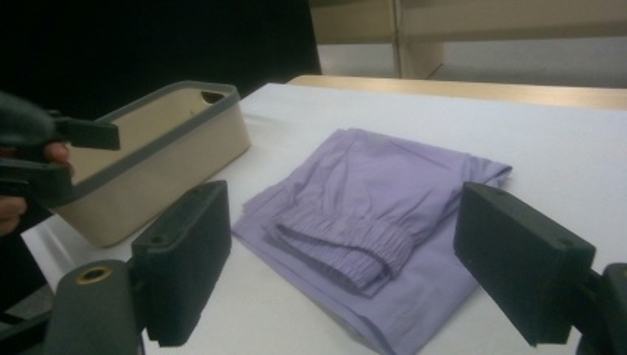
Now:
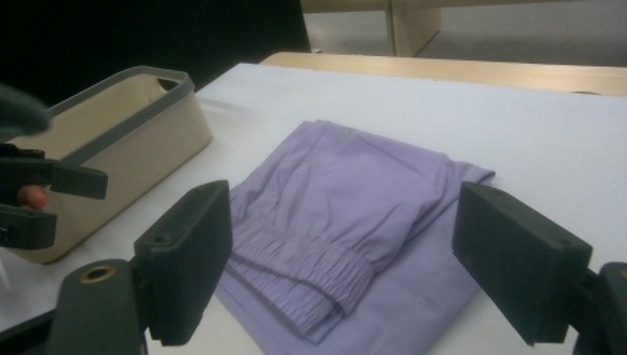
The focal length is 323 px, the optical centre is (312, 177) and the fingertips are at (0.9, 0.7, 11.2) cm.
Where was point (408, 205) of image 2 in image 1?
[440, 190]
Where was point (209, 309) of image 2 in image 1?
[266, 279]
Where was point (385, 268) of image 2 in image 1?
[423, 241]
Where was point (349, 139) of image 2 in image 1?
[381, 143]
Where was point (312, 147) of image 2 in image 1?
[347, 149]
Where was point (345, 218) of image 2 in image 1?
[385, 202]
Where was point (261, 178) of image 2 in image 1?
[305, 173]
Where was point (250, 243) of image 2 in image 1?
[304, 222]
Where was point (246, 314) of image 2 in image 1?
[302, 281]
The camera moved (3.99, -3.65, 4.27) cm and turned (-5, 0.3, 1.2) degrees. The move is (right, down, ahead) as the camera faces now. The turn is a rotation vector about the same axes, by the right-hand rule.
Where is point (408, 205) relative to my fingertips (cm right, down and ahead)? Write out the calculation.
In image 1: (440, 190)
Lens distortion: small
Corrected for the turn = (440, 190) rotated by (5, -0.3, -1.2) degrees = (438, 159)
Parallax in y = 159 - 205 = -46 px
Pixels from centre = 159 - 177 = -18 px
Depth = (focal length × move down - pixels from centre × move ahead) / parallax = (323 × (-3.65) - (-18) × 4.27) / (-46) = (-1178.95 - (-76.86)) / (-46) = -1102.09 / (-46) = 24.0 cm
Right of the camera = (x - centre x) × depth / focal length = (408 - 312) × 24.0 / 323 = 7.1 cm
Down from the camera = (y - centre y) × depth / focal length = (205 - 177) × 24.0 / 323 = 2.1 cm
From the fingertips = (right, down, depth) - fingertips = (7.1, 2.1, 24.0) - (0.9, 0.7, 11.2) = (6.2, 1.4, 12.8) cm
Between the fingers? no
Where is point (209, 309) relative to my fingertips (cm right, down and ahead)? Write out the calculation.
In image 1: (266, 279)
Lens distortion: small
Corrected for the turn = (266, 279) rotated by (5, -0.3, -1.2) degrees = (267, 250)
Parallax in y = 250 - 309 = -59 px
Pixels from centre = 250 - 177 = 73 px
Depth = (focal length × move down - pixels from centre × move ahead) / parallax = (323 × (-3.65) - 73 × 4.27) / (-59) = (-1178.95 - 311.71) / (-59) = -1490.66 / (-59) = 25.3 cm
Right of the camera ≈ -8.2 cm
Down from the camera ≈ 10.5 cm
From the fingertips = (right, down, depth) - fingertips = (-8.2, 10.5, 25.3) - (0.9, 0.7, 11.2) = (-9.1, 9.8, 14.1) cm
Between the fingers? no
